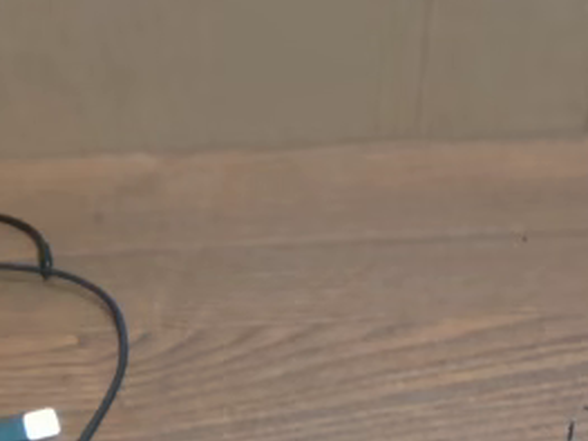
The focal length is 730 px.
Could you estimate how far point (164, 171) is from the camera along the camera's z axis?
58.5 cm

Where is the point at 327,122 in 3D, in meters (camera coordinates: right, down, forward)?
(0.026, -0.083, 0.625)

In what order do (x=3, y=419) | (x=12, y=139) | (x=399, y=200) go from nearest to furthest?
1. (x=3, y=419)
2. (x=399, y=200)
3. (x=12, y=139)

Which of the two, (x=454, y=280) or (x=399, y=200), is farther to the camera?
(x=399, y=200)

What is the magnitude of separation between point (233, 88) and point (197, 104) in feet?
0.107

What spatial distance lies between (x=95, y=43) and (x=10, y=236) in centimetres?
17.8

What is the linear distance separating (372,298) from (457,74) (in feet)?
0.877

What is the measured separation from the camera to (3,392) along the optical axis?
35.2 cm

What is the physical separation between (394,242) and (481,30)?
22.2 centimetres

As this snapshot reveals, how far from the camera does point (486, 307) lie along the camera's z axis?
1.383 feet

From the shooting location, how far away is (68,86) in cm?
58.8

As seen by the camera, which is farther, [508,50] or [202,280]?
[508,50]

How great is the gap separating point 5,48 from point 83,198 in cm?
14.5

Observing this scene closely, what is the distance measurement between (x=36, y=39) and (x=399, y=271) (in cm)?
34.2

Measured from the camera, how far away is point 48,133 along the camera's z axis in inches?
23.81

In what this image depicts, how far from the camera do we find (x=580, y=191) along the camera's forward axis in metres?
0.550

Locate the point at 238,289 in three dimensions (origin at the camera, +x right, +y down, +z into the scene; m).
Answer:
(-0.035, 0.042, 0.435)

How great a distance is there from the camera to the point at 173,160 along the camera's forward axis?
0.603m

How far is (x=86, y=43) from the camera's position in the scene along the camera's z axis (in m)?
0.574

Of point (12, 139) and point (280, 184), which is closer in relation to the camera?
point (280, 184)

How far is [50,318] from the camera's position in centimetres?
40.8

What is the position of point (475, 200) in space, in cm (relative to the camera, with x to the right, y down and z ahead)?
(12.8, -1.4, 53.6)

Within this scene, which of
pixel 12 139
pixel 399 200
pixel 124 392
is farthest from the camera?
pixel 12 139
